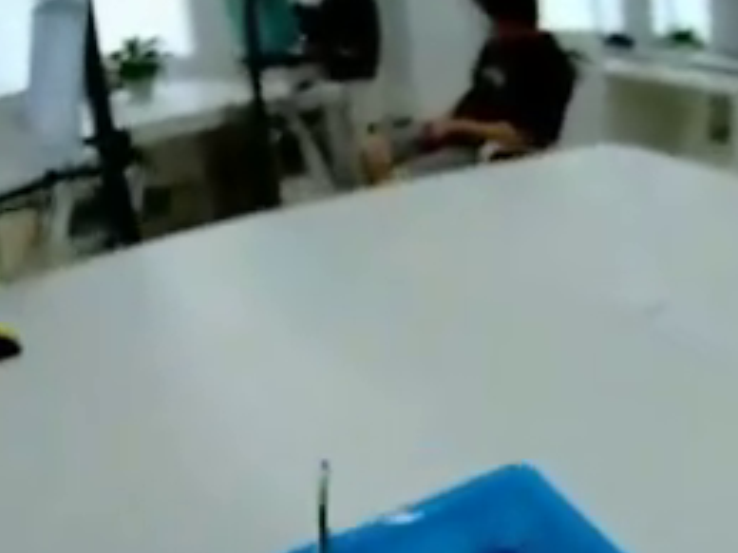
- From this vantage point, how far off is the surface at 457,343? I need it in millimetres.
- Seen from the camera, the surface at 457,343 lies at a depth of 475 millimetres.
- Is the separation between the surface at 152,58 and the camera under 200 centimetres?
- no
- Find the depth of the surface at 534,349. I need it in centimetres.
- From the viewpoint of this photo, the surface at 534,349 is 46.4 centimetres away.
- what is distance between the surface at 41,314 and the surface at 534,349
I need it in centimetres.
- The direct distance between the surface at 41,314 and the surface at 534,349 works out to 47.6 centimetres.
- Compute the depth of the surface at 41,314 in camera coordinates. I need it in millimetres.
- The surface at 41,314 is at a depth of 556 millimetres.
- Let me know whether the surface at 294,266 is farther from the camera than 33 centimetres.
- yes
